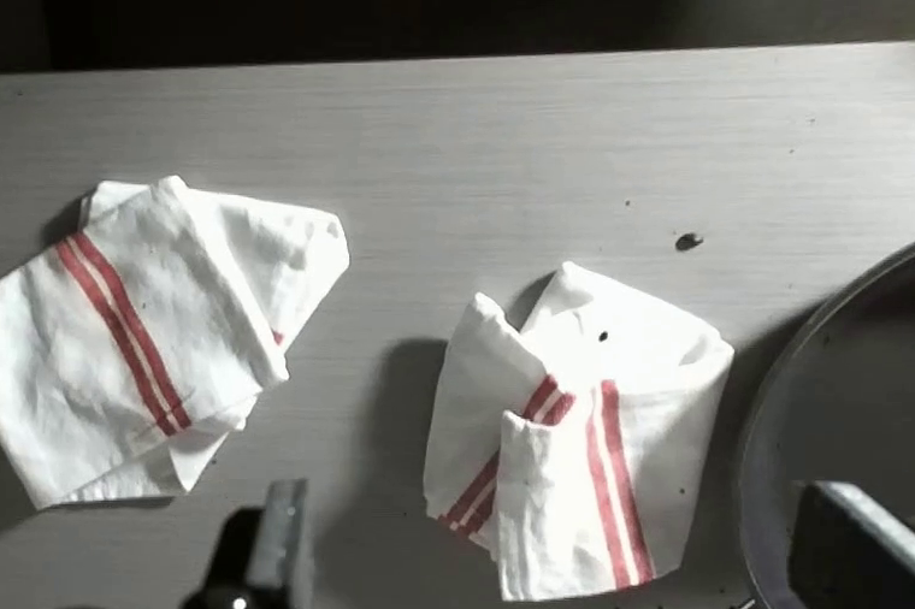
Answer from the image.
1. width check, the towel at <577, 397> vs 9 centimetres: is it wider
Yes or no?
yes
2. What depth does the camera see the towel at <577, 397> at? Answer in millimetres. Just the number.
503
